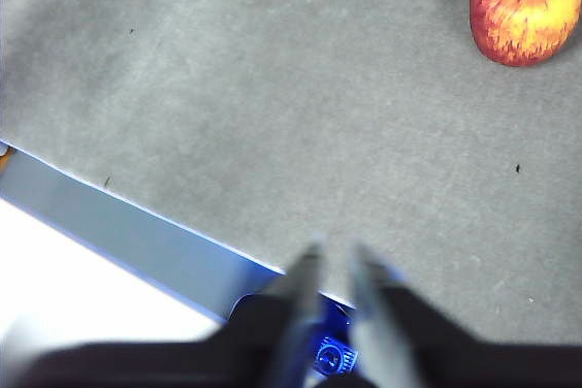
Prompt: Give the distance from the end effector fingertips to the apple at (x=525, y=2). Answer in a sentence.
Response: From the end effector fingertips to the apple at (x=525, y=2) it is 224 mm.

